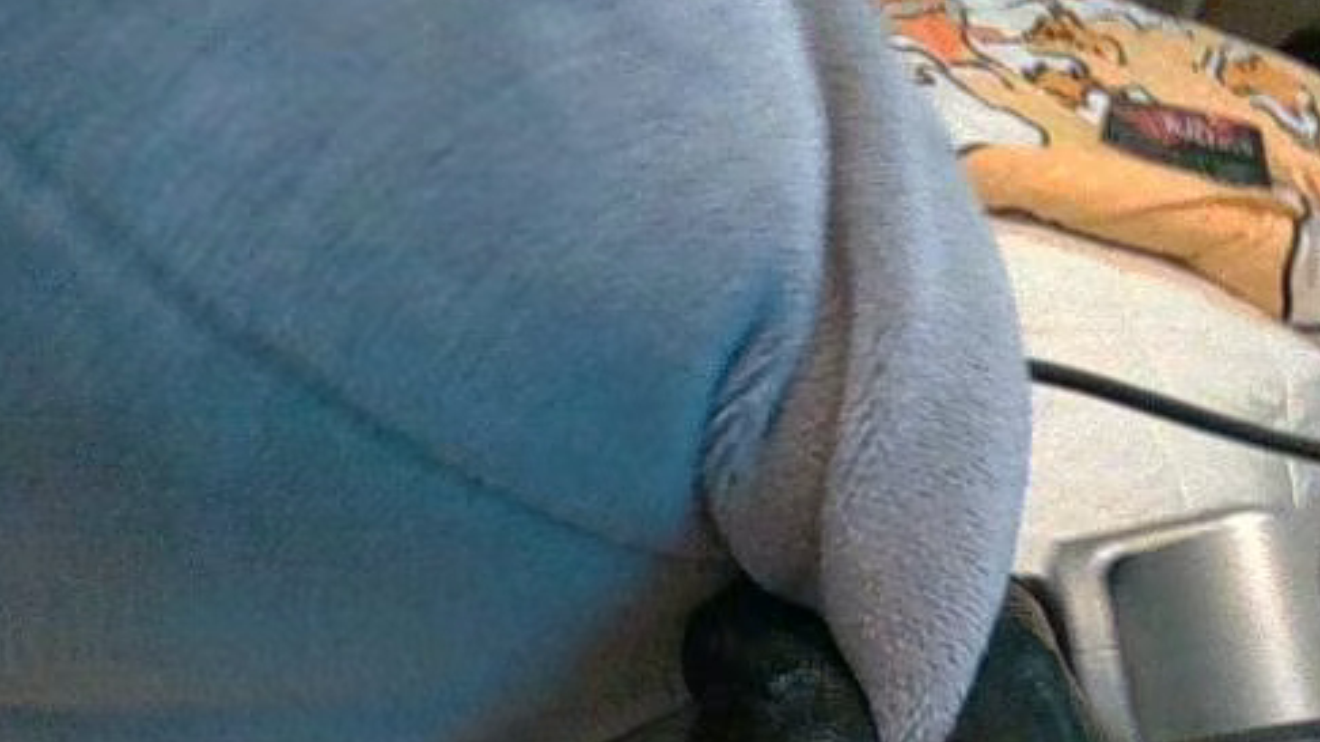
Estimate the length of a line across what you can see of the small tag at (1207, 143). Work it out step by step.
True span ≈ 13.4 cm
Edge pixels: (1110, 116), (1264, 160)
Span in the image = sqrt((1264 - 1110)^2 + (160 - 116)^2) = 160 px
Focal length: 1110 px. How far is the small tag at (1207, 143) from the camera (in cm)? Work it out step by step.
Distance = focal length * true span / span in the image = 1110 * 13.4 / 160 = 93.0 cm
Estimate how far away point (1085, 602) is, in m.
0.23
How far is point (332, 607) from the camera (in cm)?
7.8
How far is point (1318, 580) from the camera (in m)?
0.21
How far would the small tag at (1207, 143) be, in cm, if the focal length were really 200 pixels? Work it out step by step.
Distance = focal length * true span / span in the image = 200 * 13.4 / 160 = 16.8 cm
